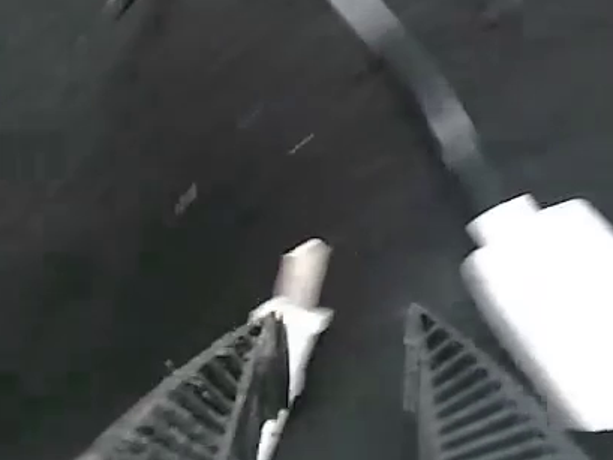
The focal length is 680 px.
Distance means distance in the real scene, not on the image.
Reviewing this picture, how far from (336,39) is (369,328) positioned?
0.265 feet

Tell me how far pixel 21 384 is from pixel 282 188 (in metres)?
0.079

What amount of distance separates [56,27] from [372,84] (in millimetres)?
88

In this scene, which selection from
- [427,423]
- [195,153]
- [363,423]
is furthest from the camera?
[195,153]

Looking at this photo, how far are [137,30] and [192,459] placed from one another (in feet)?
0.446

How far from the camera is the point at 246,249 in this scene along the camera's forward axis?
175 mm

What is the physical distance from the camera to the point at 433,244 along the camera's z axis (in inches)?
6.80

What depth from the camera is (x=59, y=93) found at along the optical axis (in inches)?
7.41

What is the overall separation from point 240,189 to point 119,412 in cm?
6.2

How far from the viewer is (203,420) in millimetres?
100

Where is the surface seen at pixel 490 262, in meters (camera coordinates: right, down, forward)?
(0.043, 0.008, 0.157)

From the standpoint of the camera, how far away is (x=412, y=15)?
0.626ft

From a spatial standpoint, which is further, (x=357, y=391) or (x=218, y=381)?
(x=357, y=391)

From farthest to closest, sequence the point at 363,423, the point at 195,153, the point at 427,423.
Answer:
the point at 195,153 > the point at 363,423 > the point at 427,423

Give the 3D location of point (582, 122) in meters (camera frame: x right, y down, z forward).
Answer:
(0.074, -0.029, 0.180)

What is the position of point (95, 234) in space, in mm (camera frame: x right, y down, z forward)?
(-54, 1, 177)

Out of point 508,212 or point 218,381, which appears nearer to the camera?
point 218,381

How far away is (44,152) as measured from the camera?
0.184m

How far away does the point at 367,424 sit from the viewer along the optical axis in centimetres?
16.1

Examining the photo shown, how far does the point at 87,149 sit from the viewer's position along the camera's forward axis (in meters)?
0.183

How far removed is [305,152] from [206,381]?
0.286 feet

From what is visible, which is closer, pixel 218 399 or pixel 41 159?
pixel 218 399

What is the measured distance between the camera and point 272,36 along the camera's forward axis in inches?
7.51
